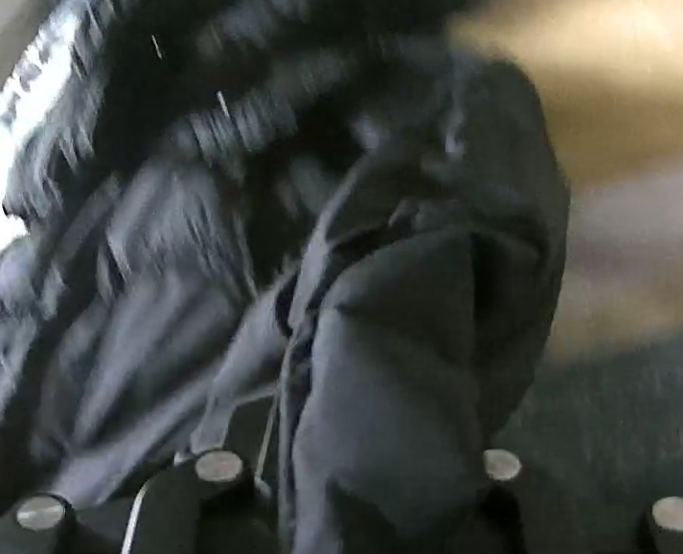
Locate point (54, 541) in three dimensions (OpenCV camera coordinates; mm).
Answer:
(-39, 37, 68)

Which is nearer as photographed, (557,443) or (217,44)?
(557,443)

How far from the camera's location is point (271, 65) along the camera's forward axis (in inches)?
13.39

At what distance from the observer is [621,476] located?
17.8 cm

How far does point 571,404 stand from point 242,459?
0.505 feet

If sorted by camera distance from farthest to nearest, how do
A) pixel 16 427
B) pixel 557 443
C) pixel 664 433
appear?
pixel 16 427, pixel 557 443, pixel 664 433

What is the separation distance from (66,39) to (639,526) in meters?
1.449

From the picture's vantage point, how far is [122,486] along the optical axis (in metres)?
0.227

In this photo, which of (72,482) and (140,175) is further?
(140,175)

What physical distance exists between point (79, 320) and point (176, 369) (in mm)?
90

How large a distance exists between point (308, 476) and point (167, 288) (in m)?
0.208

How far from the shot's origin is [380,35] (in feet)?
1.110

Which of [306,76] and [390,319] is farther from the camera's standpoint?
[306,76]

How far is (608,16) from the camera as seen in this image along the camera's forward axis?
27.7 centimetres

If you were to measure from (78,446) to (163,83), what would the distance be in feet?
0.805

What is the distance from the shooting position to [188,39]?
38.7 cm

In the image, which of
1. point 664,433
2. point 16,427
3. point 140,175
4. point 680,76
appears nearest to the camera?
point 664,433

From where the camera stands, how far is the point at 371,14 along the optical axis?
0.335 metres

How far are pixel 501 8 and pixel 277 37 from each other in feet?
0.478

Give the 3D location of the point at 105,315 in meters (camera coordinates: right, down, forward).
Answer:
(-0.121, 0.022, 0.287)

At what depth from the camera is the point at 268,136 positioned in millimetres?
294

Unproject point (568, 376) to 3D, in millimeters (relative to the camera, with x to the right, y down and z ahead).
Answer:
(85, 39, 209)

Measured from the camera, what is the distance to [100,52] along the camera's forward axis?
36.4cm
